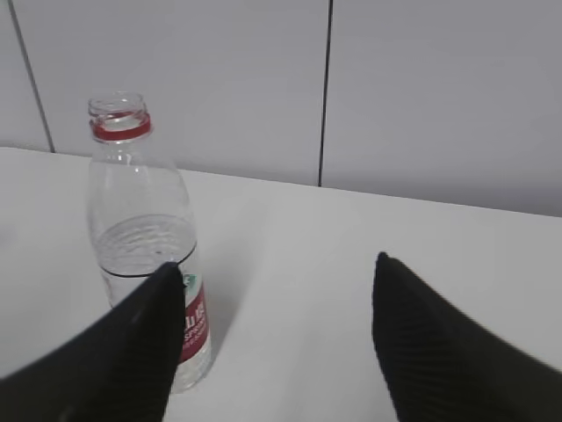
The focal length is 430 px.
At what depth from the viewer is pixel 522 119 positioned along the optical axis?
1.607 feet

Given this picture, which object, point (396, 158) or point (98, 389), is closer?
point (98, 389)

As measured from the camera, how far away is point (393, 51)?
1.554 feet

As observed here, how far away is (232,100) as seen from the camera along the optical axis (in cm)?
54.8

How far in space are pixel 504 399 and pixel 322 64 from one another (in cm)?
47.2

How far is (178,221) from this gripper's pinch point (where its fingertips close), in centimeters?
15.5

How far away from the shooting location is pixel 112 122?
0.229 metres

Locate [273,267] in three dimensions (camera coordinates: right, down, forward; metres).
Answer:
(-0.010, 0.075, 0.444)

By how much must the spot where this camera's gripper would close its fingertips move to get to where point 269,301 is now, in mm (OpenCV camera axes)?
(-12, 74, 285)

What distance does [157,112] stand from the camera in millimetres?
582

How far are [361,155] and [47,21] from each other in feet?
1.404

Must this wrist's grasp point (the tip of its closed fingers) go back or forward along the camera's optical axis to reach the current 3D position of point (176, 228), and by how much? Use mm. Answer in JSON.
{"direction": "forward", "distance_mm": 142}

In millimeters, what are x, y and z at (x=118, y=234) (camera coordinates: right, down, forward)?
(-94, 23, 249)

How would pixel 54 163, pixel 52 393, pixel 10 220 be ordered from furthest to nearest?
1. pixel 54 163
2. pixel 10 220
3. pixel 52 393

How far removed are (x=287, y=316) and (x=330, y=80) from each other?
274mm

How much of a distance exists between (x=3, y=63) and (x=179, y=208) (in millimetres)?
490

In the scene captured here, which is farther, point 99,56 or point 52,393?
point 99,56

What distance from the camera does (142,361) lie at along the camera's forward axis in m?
0.085

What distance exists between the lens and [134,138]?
9.29 inches

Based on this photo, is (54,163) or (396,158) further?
(54,163)

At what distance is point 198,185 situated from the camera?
577 millimetres

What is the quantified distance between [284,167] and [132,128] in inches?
14.29

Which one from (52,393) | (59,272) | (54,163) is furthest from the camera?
(54,163)

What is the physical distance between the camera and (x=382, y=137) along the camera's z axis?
0.534 meters

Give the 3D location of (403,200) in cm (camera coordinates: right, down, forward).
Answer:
(15.3, 0.6, 54.8)

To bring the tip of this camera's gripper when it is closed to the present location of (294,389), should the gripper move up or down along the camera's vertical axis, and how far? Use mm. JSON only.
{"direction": "down", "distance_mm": 123}

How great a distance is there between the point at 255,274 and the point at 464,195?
30.1cm
